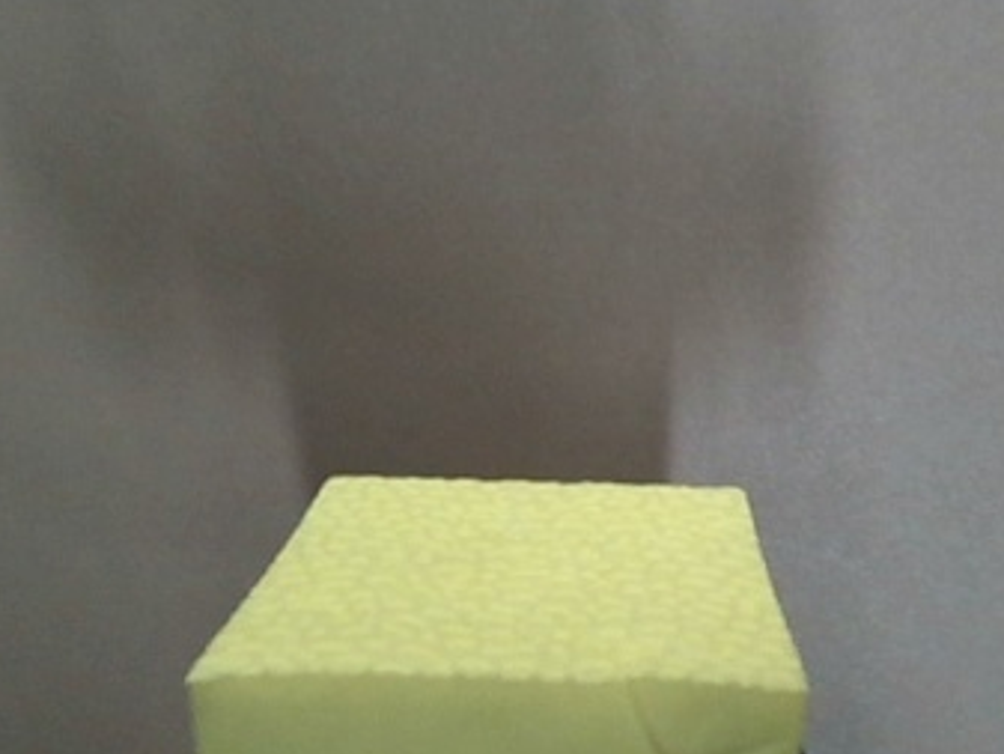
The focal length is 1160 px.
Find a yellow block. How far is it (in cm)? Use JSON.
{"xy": [499, 710], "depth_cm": 10.4}
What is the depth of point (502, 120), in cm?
20.1
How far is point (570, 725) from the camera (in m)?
0.104
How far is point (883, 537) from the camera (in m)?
0.214
